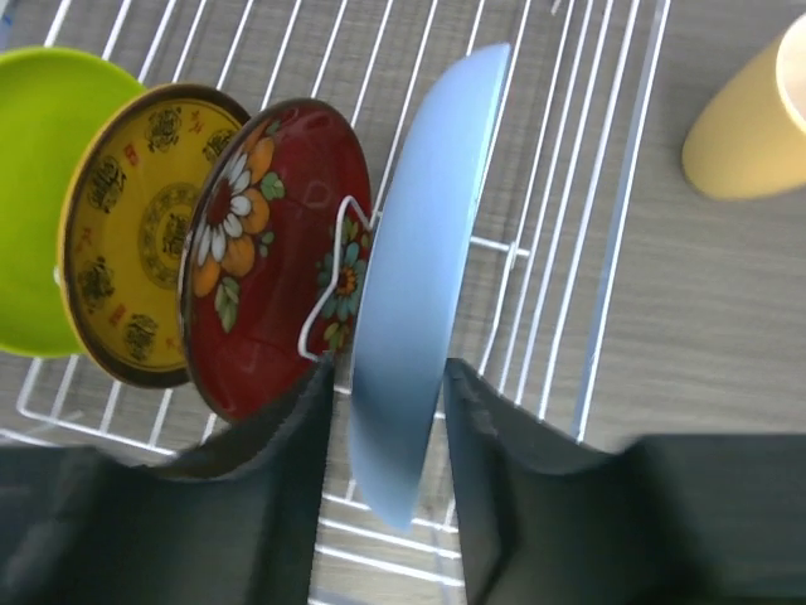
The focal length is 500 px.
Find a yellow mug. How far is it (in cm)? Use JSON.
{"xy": [746, 144], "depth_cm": 27.4}
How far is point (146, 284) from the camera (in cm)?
24.0
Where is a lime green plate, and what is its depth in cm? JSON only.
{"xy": [59, 95], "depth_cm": 23.2}
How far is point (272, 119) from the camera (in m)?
0.213
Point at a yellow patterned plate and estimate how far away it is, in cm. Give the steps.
Pixel: (132, 194)
Endpoints: (106, 369), (174, 85)
Size in pixels = sqrt((174 - 106)^2 + (369 - 85)^2) = 292 px
Actual size ≈ 13.1 cm
Depth = focal length * actual size / size in pixels = 500 * 13.1 / 292 = 22.4 cm
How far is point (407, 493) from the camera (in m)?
0.139
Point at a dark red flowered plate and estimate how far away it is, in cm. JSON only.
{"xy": [258, 245], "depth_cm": 22.4}
